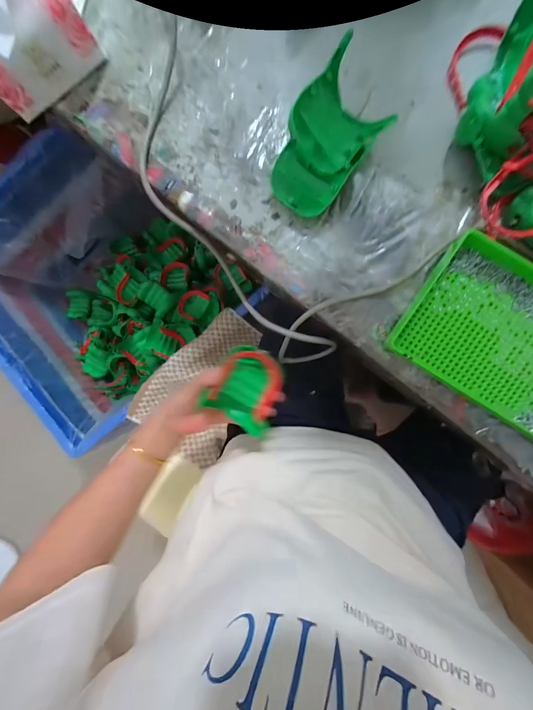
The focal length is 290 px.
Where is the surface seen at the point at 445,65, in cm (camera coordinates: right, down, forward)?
(20.9, -33.8, 33.5)

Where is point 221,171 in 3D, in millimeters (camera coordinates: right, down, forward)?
(-56, -228, 355)

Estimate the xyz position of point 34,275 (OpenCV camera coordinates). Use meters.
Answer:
(-0.673, -0.230, 0.831)

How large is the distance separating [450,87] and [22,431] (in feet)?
6.330

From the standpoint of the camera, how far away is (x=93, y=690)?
0.581 feet

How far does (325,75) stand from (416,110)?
0.438 ft

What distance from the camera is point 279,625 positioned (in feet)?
0.528

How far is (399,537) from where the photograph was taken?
28.3 centimetres

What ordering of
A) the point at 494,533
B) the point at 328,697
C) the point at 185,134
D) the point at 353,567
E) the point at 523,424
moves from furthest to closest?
the point at 494,533 > the point at 185,134 > the point at 523,424 > the point at 353,567 > the point at 328,697

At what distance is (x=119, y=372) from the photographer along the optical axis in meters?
0.861

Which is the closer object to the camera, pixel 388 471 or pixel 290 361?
pixel 388 471

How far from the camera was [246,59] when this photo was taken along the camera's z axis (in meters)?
0.354

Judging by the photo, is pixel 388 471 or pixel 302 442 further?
pixel 302 442

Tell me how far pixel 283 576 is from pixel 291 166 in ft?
1.287

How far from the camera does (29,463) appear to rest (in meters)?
1.434

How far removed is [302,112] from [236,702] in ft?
1.439

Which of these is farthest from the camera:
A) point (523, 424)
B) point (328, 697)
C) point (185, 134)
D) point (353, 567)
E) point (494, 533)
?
point (494, 533)

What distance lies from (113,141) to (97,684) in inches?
20.50

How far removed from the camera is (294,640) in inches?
6.09

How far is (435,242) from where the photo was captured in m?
0.341

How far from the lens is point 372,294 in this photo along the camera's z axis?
34.4 centimetres

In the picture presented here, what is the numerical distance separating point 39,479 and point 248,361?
5.495 feet
